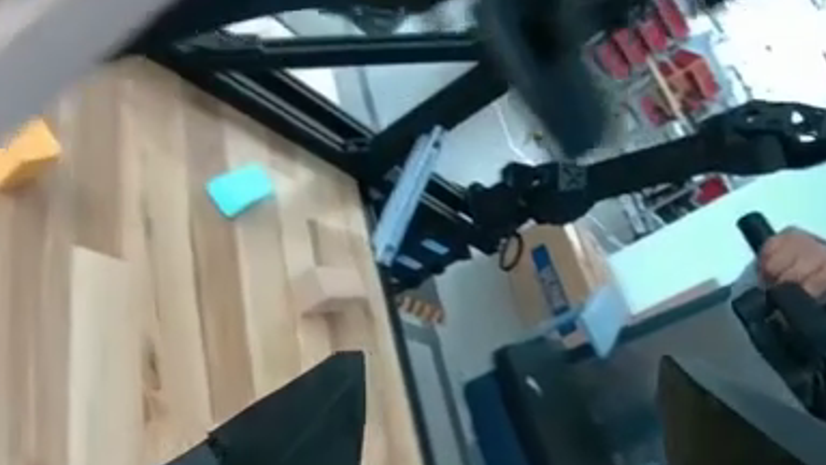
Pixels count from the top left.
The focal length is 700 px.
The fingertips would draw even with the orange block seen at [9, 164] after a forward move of 27.4 centimetres.
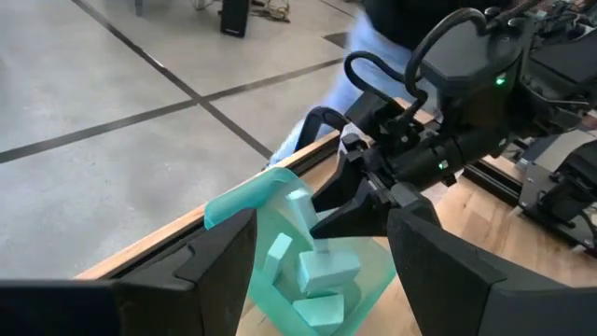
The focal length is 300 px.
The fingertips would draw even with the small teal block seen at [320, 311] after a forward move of 13.7 centimetres.
